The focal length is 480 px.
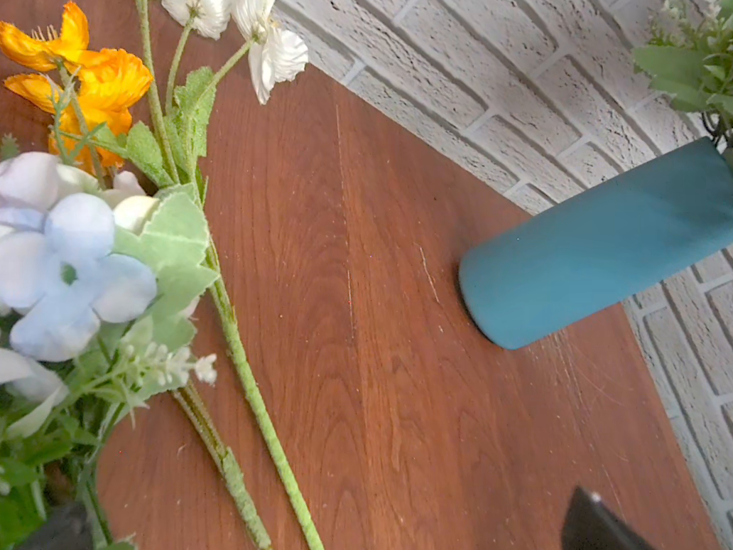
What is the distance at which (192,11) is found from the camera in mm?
318

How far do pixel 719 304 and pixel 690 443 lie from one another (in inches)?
7.69

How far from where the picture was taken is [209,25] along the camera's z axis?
333 millimetres

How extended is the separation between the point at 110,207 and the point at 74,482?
0.085m

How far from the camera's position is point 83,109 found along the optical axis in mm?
240

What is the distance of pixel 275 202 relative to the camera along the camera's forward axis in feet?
1.124

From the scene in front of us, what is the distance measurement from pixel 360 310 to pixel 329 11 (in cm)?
28.1

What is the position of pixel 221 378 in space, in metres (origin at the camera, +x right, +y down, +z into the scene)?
(-0.079, 0.052, 0.256)

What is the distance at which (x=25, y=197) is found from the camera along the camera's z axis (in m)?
0.124

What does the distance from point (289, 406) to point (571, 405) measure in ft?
1.196

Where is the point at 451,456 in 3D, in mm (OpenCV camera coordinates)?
(59, 122, 361)

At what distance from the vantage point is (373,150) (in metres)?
0.469

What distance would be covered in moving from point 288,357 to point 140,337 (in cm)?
16.1

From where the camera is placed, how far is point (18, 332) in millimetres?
120

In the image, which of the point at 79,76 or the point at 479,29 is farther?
the point at 479,29

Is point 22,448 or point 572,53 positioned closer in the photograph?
point 22,448

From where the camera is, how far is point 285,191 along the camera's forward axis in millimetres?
354

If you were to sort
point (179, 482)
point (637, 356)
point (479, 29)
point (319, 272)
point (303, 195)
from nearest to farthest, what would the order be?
point (179, 482)
point (319, 272)
point (303, 195)
point (479, 29)
point (637, 356)

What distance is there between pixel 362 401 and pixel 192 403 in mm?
124

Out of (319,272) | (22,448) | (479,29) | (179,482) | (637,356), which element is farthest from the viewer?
(637,356)

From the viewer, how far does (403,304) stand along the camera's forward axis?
1.304 feet

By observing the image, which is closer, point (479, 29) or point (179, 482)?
point (179, 482)

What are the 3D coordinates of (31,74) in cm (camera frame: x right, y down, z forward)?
(-18.0, -10.1, 23.7)
